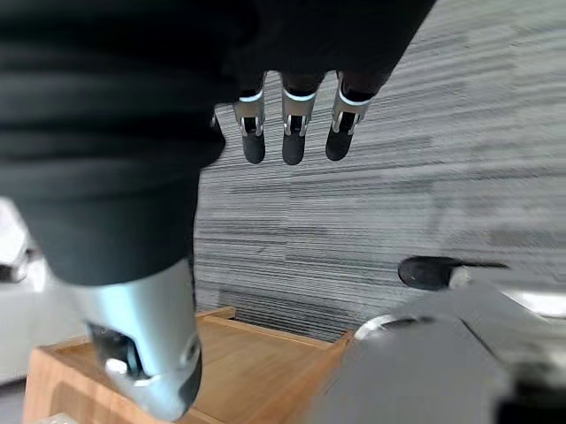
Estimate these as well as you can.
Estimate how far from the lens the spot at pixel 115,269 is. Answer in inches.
2.7 in
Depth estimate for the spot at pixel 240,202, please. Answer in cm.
80.3 cm
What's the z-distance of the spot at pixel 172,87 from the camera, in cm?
5.2 cm
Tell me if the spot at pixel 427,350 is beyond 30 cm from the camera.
no
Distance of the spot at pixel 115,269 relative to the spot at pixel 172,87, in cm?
4.6 cm
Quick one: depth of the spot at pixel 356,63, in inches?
3.1 in
